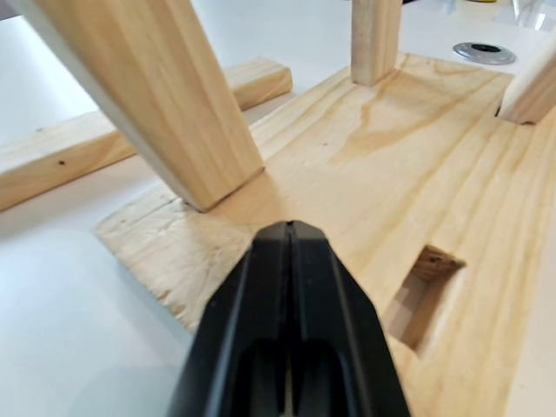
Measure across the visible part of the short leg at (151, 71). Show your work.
Real span ≈ 4.5 cm
Opposite edges: (104, 113), (202, 28)
Span in pixels = √((202 − 104)² + (113 − 28)²) = 130 px
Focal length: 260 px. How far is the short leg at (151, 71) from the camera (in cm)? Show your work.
Depth = focal length × real span / span in pixels = 260 × 4.5 / 130 = 9.0 cm
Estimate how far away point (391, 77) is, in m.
0.191
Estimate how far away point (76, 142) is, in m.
0.157
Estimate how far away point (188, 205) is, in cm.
11.9
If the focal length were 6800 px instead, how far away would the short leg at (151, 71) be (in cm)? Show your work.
Depth = focal length × real span / span in pixels = 6800 × 4.5 / 130 = 235.4 cm
